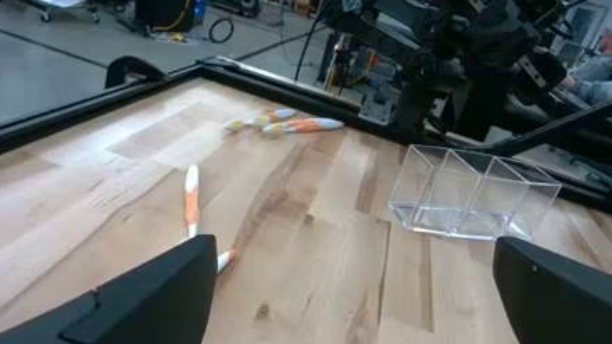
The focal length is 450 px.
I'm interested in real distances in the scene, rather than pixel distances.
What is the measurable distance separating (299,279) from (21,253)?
16.6 cm

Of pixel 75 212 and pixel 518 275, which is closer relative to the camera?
pixel 518 275

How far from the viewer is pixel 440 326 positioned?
0.926ft

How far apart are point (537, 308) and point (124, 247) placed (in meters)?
0.26

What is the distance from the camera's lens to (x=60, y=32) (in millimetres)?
2560

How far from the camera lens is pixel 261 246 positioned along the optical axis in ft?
0.99

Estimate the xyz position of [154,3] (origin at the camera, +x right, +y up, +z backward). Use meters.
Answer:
(-1.017, 1.135, -3.039)

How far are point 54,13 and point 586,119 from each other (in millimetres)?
3079

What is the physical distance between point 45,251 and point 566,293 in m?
0.28

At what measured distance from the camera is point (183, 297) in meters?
0.09

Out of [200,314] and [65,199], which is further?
[65,199]

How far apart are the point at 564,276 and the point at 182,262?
7.2 cm

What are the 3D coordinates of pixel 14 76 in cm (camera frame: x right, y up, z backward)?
(-130.4, 42.6, -202.4)

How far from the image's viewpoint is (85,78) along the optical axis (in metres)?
2.17

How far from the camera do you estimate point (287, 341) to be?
0.24 metres

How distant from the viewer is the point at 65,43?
244.7cm

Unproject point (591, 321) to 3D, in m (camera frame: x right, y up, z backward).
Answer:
(0.048, -0.025, -0.073)

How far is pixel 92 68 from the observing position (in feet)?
7.48

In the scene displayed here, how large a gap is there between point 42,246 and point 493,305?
30.0cm

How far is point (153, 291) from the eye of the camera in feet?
0.25
